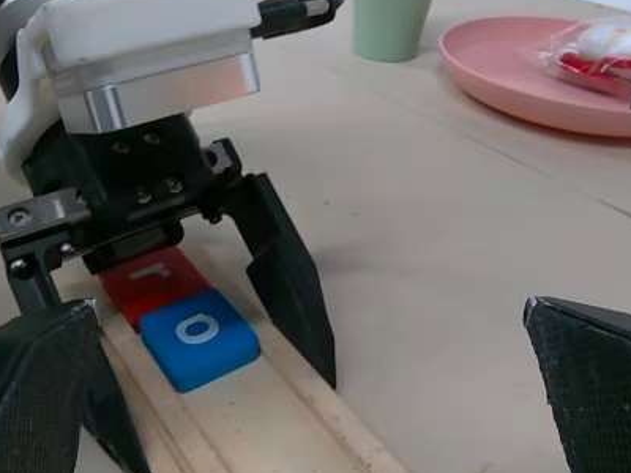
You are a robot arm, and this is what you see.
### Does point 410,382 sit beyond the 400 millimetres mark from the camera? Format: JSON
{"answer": false}

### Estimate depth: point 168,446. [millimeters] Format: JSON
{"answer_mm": 179}

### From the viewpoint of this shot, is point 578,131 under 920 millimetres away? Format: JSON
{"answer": true}

